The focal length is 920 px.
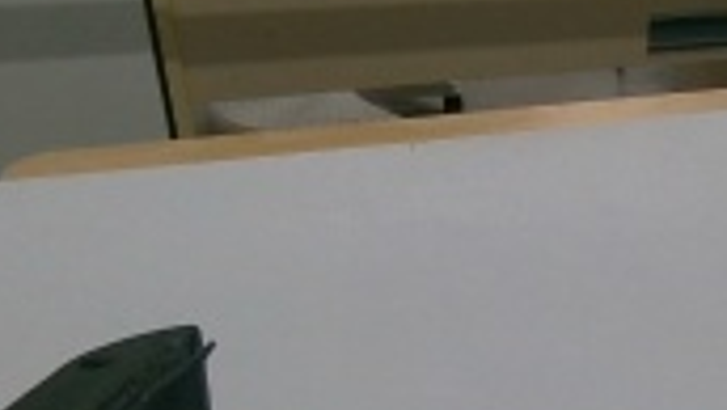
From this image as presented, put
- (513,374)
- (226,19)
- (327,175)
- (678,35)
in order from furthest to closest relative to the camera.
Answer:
(678,35) → (226,19) → (327,175) → (513,374)

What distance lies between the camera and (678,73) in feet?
5.334

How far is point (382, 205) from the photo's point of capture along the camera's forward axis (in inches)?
15.86

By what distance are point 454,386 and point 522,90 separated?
1373 mm

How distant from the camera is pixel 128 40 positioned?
1458 millimetres

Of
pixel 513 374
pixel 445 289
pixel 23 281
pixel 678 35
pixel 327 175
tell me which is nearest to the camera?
pixel 513 374

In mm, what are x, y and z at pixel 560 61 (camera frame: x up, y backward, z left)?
(251, -1592, -344)

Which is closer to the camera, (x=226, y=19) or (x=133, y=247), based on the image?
(x=133, y=247)

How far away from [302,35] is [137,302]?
121.4cm

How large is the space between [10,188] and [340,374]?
22.0 centimetres

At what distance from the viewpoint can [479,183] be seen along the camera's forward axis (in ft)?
1.367

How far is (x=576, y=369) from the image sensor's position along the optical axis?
277 mm

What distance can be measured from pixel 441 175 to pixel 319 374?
6.50 inches

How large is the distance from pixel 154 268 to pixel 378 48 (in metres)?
1.215

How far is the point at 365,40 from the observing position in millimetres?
1530

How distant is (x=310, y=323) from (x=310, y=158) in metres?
0.153

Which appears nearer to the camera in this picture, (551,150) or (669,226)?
(669,226)

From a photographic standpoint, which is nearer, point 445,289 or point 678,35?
point 445,289

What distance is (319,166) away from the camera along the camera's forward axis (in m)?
0.444

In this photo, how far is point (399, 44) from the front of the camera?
154.3 cm

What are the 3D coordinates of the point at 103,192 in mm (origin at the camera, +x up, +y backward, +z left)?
(4, -432, 110)

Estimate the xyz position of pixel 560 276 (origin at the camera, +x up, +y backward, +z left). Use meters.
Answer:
(-0.026, -0.332, -0.073)

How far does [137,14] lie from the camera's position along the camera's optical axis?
1447mm
